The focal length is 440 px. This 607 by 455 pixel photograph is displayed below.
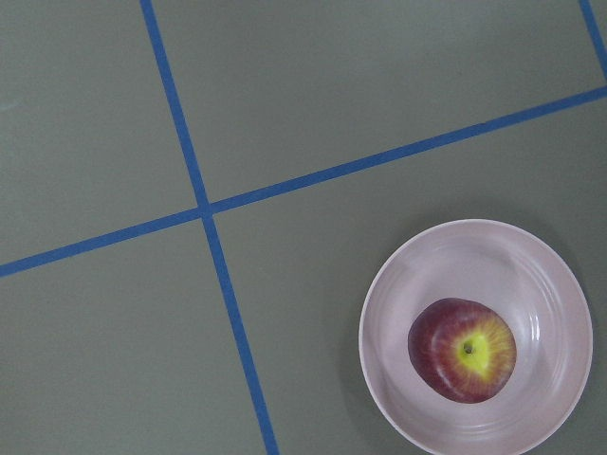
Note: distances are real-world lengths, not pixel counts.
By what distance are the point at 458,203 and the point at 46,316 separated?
381mm

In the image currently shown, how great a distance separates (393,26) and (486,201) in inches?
7.34

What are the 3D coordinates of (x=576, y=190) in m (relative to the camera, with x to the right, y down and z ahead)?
(0.253, -0.037, 0.407)

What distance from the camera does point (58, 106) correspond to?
400 mm

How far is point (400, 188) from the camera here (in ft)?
1.32

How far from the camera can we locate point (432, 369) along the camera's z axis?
0.33m

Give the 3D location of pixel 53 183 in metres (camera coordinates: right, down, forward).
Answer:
(-0.224, -0.041, 0.395)

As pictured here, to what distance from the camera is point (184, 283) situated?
391mm

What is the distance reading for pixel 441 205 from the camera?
1.322 ft

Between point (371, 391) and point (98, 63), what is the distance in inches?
14.91

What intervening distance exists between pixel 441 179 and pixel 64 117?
0.35m

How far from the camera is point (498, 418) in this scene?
14.85 inches

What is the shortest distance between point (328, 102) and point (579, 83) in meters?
0.24

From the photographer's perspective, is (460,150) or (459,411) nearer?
(459,411)

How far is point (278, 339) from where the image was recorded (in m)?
0.39

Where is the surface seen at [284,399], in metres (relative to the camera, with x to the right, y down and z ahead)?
(-0.017, 0.149, 0.385)

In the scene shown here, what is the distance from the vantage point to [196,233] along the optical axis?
39.5 cm

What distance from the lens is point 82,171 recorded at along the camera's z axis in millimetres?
396

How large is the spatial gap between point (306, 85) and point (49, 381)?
348mm

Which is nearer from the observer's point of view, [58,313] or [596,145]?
[58,313]
